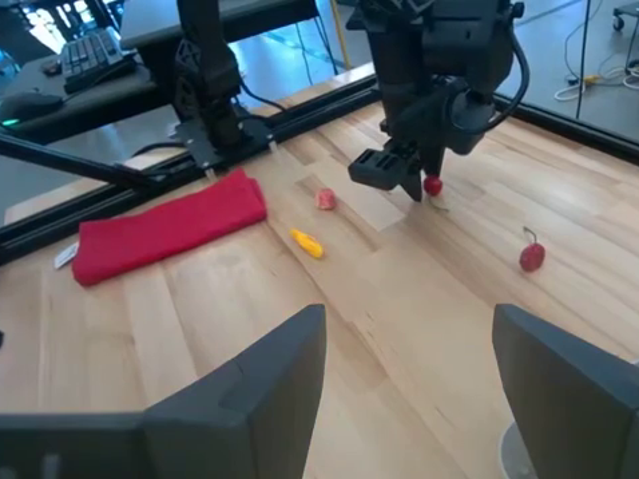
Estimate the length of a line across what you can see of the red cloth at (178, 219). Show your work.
Real size ≈ 23.9 cm
Endpoints: (74, 258), (259, 190)
Size in the image = √((259 − 74)² + (258 − 190)²) = 197 px
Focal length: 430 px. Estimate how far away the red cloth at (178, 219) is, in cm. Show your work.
Depth = focal length × real size / size in the image = 430 × 23.9 / 197 = 52.2 cm
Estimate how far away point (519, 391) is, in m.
0.091
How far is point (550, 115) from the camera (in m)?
0.609
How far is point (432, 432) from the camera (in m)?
0.318
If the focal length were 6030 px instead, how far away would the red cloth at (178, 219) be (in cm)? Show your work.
Depth = focal length × real size / size in the image = 6030 × 23.9 / 197 = 731.6 cm
